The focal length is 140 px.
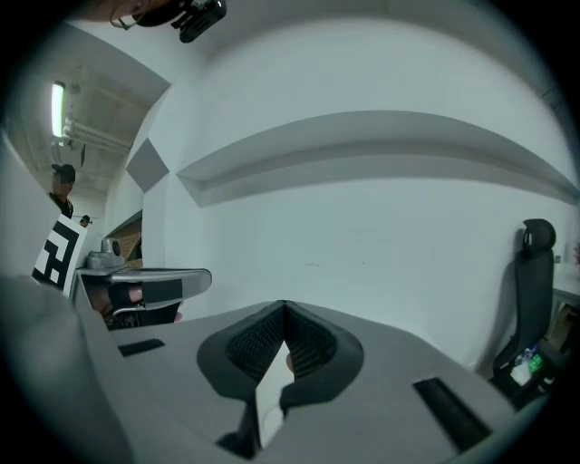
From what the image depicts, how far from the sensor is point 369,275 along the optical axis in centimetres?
39.3

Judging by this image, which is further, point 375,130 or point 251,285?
point 251,285

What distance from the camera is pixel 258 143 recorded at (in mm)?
417

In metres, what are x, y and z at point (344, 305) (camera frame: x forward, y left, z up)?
(0.412, -0.186, -0.249)

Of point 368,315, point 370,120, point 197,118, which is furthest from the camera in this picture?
point 197,118

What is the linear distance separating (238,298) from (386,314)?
0.578 meters

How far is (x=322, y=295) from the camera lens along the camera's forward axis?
0.438 m

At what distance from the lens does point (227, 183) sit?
583 millimetres

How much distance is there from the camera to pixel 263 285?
510 millimetres

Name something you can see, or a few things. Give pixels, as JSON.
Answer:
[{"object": "black office chair", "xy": [534, 273]}]

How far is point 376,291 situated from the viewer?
0.382 metres

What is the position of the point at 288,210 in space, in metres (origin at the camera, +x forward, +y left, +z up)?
(0.486, 0.003, 0.076)

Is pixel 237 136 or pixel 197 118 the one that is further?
pixel 197 118

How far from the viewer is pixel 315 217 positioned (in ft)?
1.493

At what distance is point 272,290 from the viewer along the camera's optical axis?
498 mm

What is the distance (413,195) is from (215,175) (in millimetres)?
823

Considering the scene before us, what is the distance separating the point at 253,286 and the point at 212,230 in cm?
32.8

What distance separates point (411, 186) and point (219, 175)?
79.8 cm
